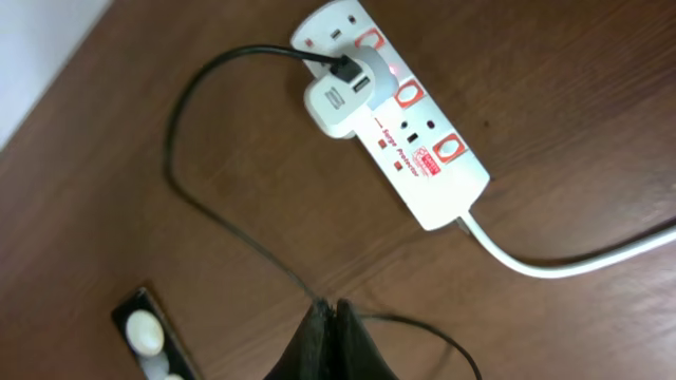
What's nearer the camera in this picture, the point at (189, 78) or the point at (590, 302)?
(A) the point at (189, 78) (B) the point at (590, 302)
B
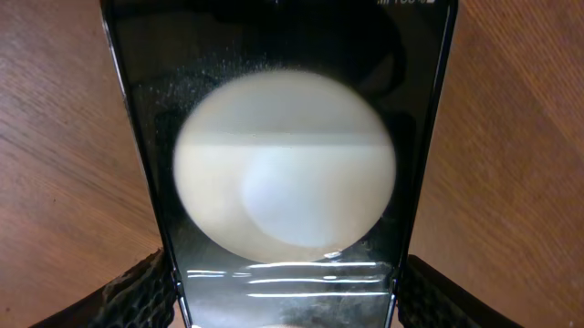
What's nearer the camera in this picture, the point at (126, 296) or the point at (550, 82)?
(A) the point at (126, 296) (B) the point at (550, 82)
A
